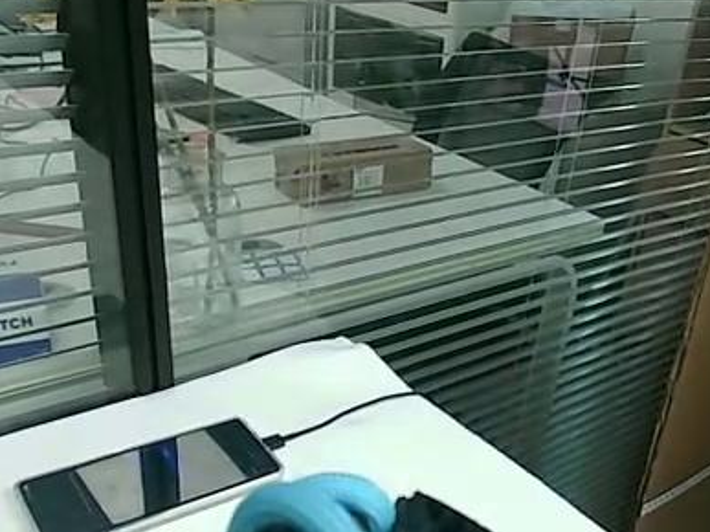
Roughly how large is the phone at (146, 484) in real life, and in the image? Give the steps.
Physical size: about 15.6 cm
Edges: (34, 522), (264, 446)
Size in the image = sqrt((264 - 34)^2 + (522 - 446)^2) = 242 px
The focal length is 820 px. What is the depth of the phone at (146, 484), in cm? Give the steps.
Distance from the camera = focal length * physical size / size in the image = 820 * 15.6 / 242 = 52.9 cm
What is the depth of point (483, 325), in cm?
94.3
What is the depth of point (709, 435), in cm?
128.6
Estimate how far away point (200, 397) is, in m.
0.657
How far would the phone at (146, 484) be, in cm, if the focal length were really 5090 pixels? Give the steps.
Distance from the camera = focal length * physical size / size in the image = 5090 * 15.6 / 242 = 328.1 cm
